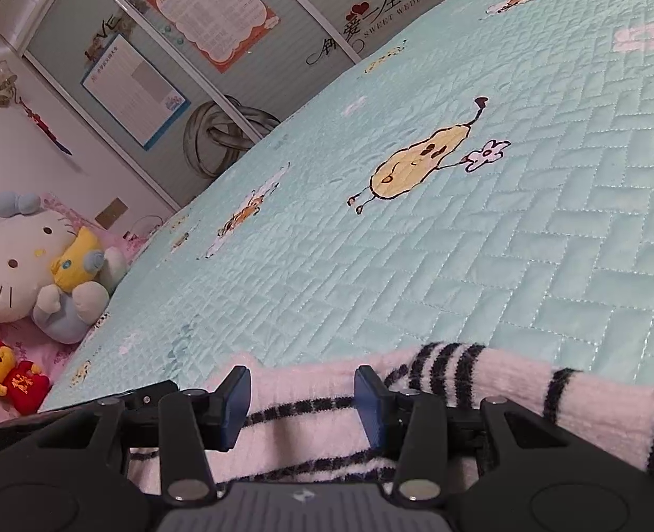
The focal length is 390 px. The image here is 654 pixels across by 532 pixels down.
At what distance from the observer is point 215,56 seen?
179.8 centimetres

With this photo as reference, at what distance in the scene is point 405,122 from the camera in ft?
1.170

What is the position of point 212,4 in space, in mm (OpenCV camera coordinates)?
(-562, -1348, 1627)

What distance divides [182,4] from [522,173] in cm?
213.4

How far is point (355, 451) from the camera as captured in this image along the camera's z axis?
0.121 m

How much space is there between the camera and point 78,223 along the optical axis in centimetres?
129.7

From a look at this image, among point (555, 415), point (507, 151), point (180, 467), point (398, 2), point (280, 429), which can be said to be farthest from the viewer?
point (398, 2)

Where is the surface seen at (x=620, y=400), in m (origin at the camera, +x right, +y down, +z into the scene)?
(0.076, 0.033, 0.076)

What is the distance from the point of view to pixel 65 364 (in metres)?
1.003

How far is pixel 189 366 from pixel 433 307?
0.713ft

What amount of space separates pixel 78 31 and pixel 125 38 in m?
0.352

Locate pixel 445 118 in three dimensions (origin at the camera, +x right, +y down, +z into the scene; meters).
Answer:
(0.098, -0.121, 0.297)

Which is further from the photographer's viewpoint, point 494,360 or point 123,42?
point 123,42

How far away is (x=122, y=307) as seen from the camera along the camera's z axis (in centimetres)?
80.2

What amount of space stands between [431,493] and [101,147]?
8.211 feet

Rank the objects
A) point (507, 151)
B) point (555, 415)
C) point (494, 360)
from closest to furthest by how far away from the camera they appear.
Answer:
1. point (555, 415)
2. point (494, 360)
3. point (507, 151)

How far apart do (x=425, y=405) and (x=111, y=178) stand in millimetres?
2356

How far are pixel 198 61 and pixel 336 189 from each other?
6.266 feet

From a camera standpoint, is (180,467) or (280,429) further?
(280,429)

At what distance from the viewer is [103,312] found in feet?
3.455

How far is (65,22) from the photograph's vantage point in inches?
62.95

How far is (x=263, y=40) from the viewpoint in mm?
1745

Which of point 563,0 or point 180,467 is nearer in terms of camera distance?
point 180,467
